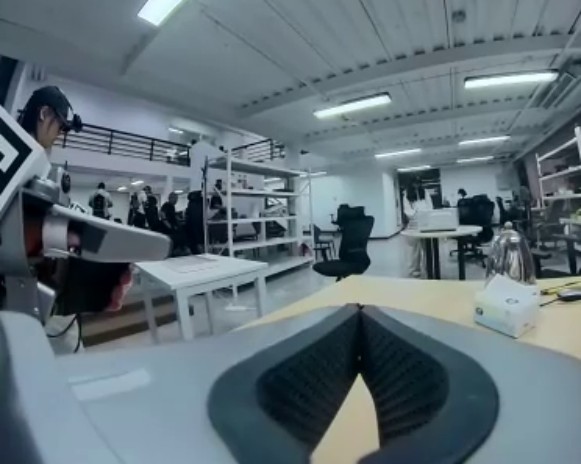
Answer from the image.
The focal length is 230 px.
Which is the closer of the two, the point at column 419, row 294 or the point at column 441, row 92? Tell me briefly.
It's the point at column 419, row 294.
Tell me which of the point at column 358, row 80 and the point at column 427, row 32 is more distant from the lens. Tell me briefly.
I'd go with the point at column 358, row 80.
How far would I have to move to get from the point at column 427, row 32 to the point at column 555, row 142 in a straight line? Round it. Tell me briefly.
It's about 4.1 m.
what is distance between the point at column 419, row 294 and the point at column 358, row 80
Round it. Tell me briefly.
They're about 2.7 m apart.
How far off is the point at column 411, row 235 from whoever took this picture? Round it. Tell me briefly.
Maybe 2.4 m.
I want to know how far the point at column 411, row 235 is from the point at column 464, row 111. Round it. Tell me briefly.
That's roughly 2.8 m.
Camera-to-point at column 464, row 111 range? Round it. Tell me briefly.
3.1 m.
